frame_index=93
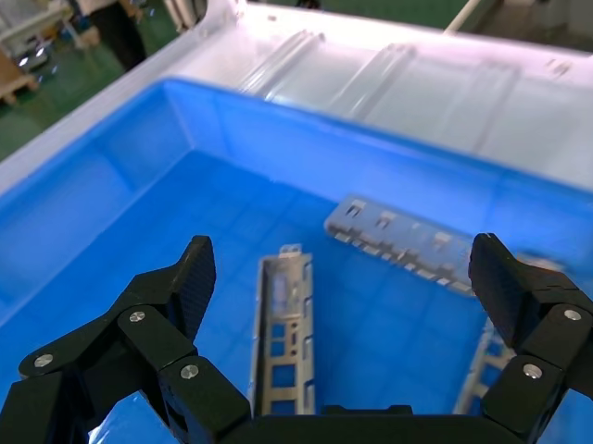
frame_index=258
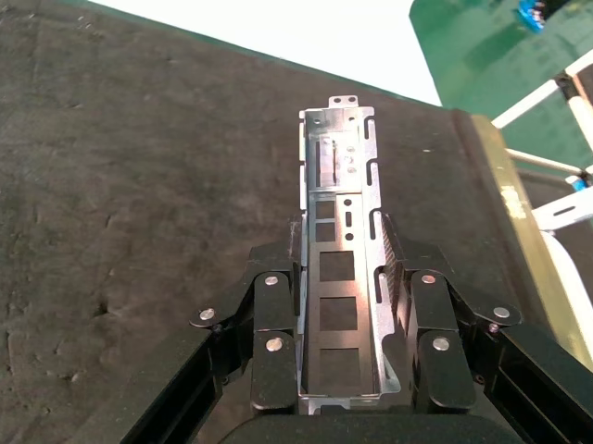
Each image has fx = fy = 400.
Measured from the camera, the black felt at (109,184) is 174 millimeters away.
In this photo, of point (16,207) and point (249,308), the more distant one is point (16,207).
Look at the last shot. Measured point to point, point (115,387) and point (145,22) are 183 millimeters apart.
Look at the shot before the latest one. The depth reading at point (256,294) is 257 millimeters.
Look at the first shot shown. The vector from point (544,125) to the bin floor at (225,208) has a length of 294 millimeters.
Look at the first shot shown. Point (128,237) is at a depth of 338 millimeters.
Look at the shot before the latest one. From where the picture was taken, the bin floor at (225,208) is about 342 millimeters away.
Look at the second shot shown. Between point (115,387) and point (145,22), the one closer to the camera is point (115,387).
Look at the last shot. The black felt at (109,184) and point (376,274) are 117 millimeters apart.
